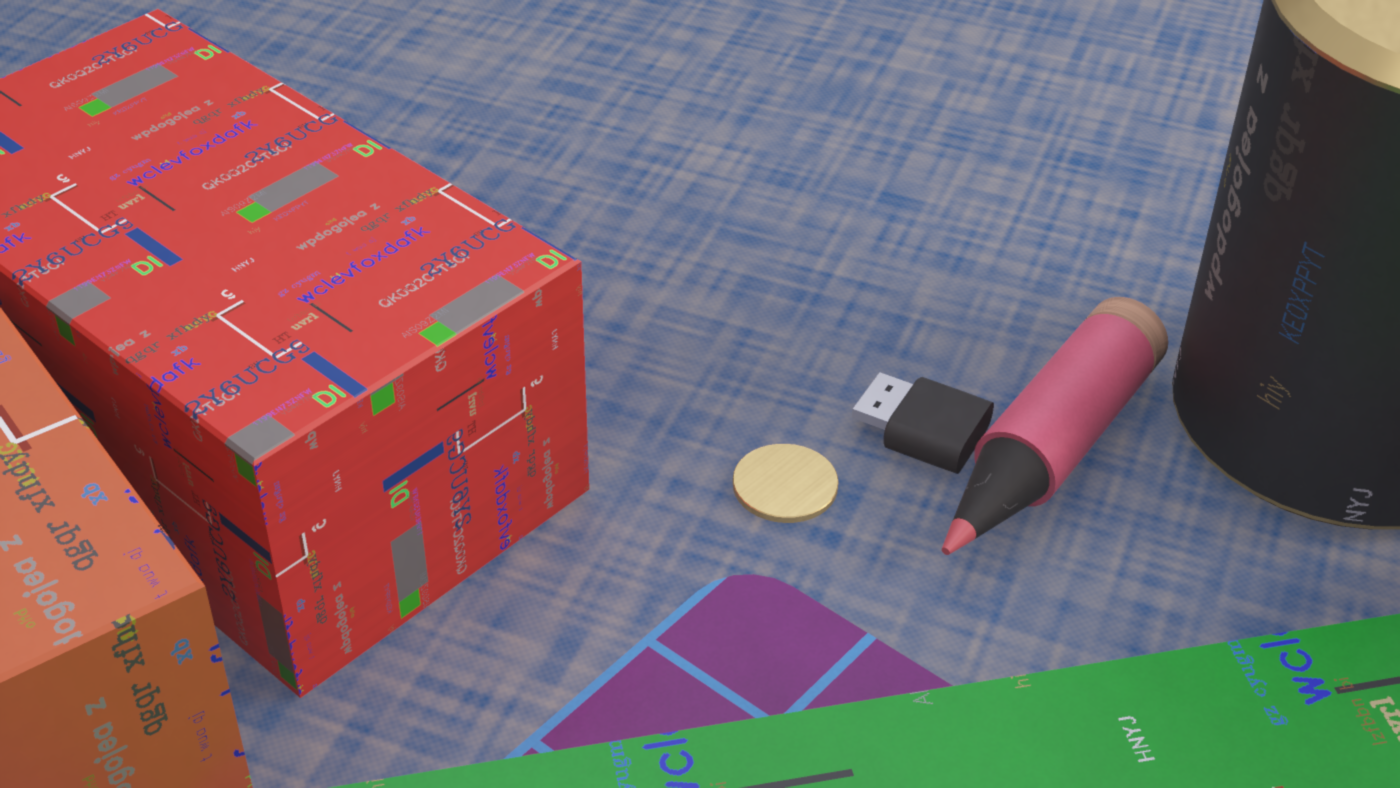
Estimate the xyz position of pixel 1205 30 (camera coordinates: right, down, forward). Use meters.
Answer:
(0.147, -0.106, 0.546)

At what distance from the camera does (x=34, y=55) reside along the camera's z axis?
1.729 ft

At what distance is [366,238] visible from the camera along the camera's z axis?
14.26 inches

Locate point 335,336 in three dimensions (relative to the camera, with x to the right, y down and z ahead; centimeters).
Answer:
(-6.6, -1.0, 34.0)

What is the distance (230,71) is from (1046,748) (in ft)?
0.735

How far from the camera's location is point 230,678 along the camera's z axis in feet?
1.184

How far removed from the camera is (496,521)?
37.9cm

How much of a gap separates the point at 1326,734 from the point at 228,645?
20.5cm

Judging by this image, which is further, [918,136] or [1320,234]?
[918,136]

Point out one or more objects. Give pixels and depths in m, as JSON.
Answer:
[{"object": "plug", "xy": [925, 419], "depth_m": 0.406}, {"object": "box", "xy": [286, 337], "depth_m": 0.340}]

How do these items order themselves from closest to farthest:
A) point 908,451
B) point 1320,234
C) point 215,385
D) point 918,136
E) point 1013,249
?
point 215,385 → point 1320,234 → point 908,451 → point 1013,249 → point 918,136

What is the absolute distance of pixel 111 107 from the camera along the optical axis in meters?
0.395

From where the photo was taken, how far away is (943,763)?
1.033 feet

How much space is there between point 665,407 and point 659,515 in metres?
0.034

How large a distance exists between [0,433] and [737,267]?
0.200 m

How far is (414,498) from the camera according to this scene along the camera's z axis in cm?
35.4

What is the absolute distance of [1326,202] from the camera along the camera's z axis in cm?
34.9

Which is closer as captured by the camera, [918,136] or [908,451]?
[908,451]
